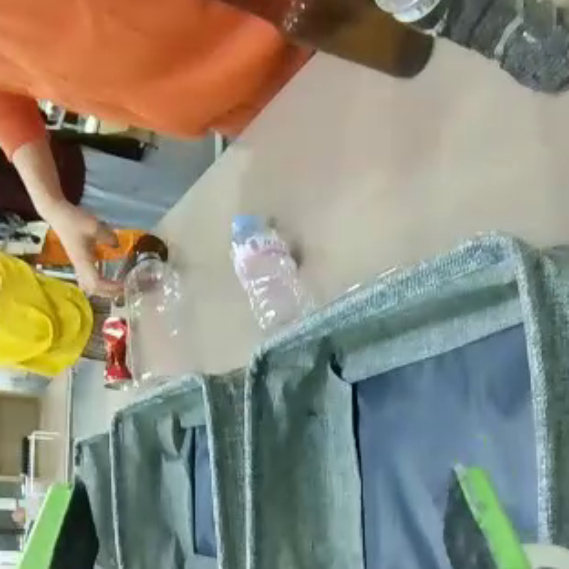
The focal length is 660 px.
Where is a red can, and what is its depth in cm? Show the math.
Location: (117, 374)
Edge pixels: (116, 316), (118, 385)
Size in pixels = sqrt((118 - 116)^2 + (385 - 316)^2) = 69 px
True size ≈ 12.3 cm
Depth = focal length * true size / size in pixels = 660 * 12.3 / 69 = 117.7 cm
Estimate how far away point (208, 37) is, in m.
0.704
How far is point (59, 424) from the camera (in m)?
2.476
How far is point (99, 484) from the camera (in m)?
1.079
